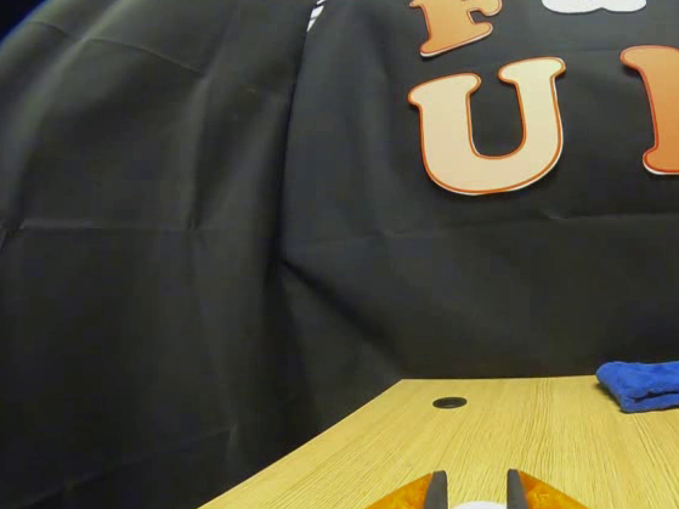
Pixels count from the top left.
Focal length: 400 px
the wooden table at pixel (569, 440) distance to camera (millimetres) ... 371
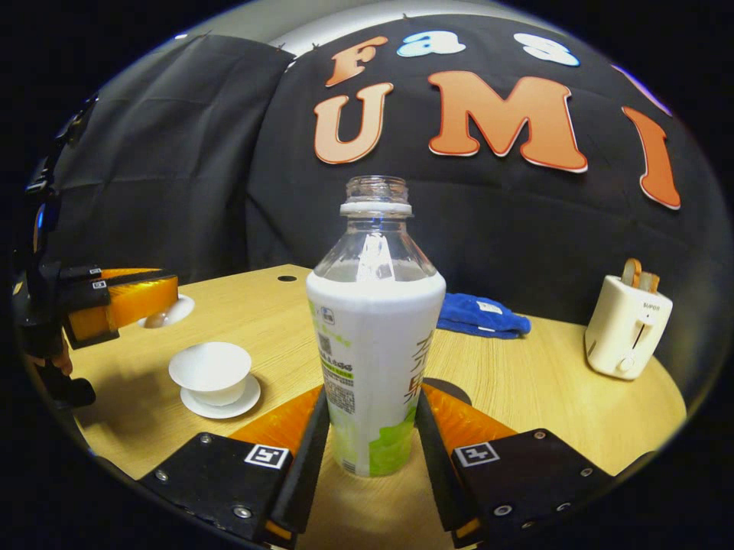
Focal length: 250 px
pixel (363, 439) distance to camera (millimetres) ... 98
